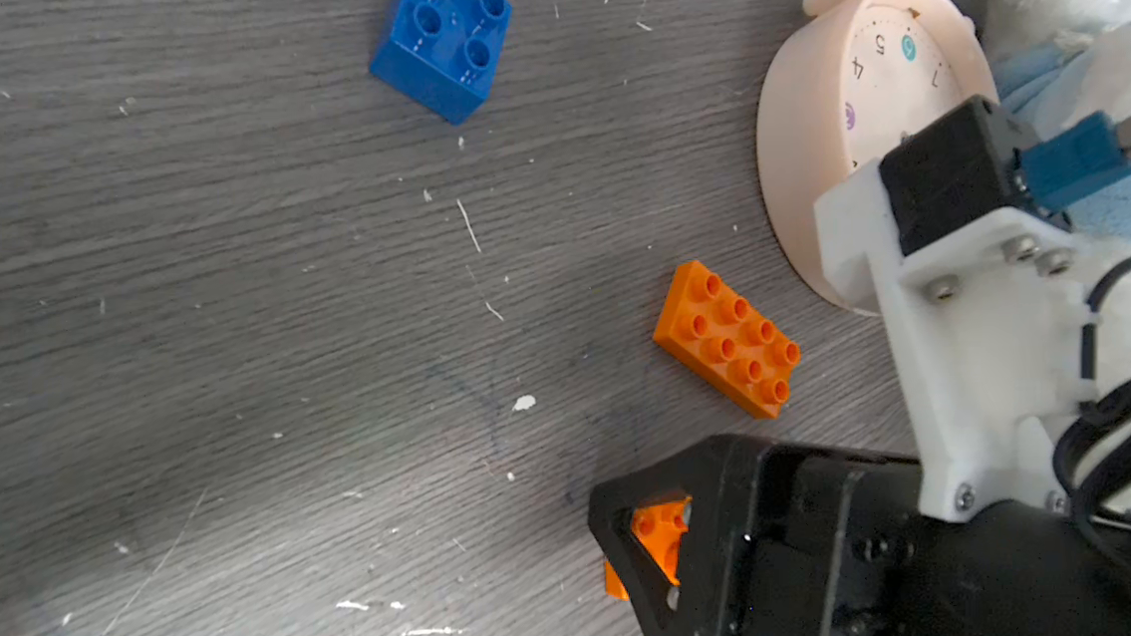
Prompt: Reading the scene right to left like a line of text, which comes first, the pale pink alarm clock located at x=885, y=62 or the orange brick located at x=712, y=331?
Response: the pale pink alarm clock

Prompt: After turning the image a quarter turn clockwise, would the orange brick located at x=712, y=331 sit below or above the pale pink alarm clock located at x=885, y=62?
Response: above

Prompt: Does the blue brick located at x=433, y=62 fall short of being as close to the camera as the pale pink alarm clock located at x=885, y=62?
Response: no

